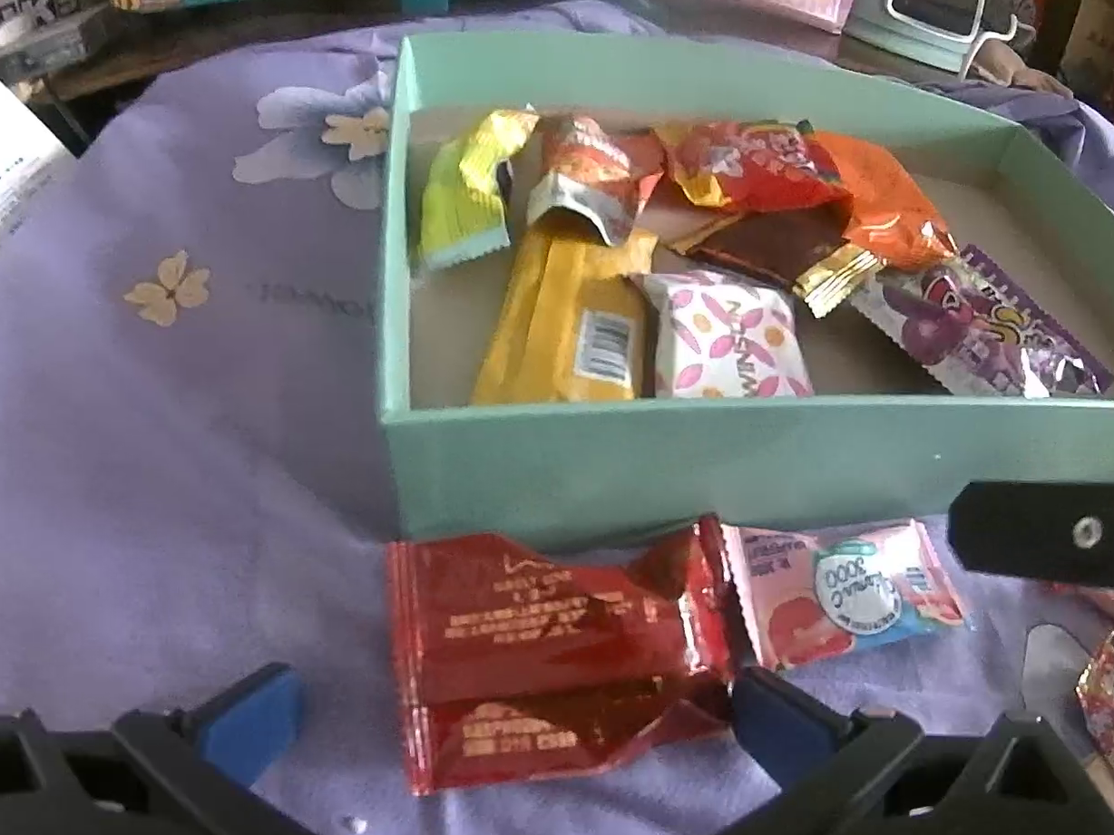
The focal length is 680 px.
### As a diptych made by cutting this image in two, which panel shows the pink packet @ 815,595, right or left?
right

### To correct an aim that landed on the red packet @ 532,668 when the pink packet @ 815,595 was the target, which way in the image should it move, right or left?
right

